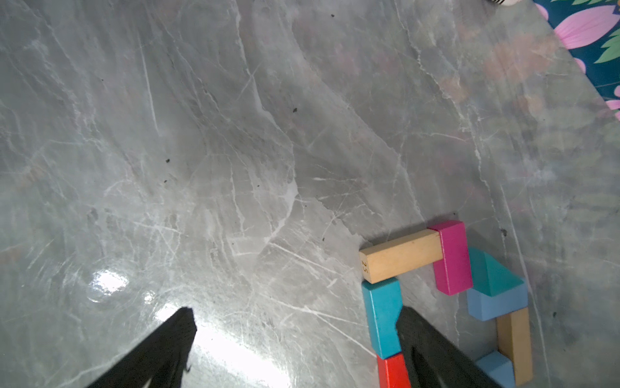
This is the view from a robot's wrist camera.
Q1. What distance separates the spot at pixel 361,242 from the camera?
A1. 197 millimeters.

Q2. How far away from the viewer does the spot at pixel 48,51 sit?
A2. 143 millimeters.

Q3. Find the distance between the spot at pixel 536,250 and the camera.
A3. 245 millimeters.

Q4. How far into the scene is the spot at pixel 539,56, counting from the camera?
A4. 240 millimeters.

